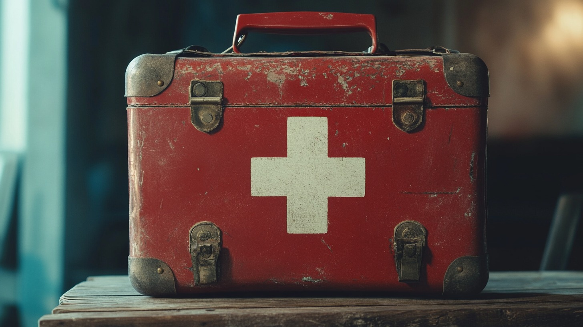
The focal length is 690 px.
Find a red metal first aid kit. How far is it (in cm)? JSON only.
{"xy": [306, 167], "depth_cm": 58.5}
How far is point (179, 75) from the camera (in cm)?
58.6
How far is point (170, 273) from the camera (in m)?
0.58
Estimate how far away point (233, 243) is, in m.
0.58
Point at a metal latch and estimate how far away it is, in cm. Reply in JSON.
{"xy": [204, 251], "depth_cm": 57.5}
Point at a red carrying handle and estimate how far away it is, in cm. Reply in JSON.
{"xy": [304, 24], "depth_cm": 63.0}
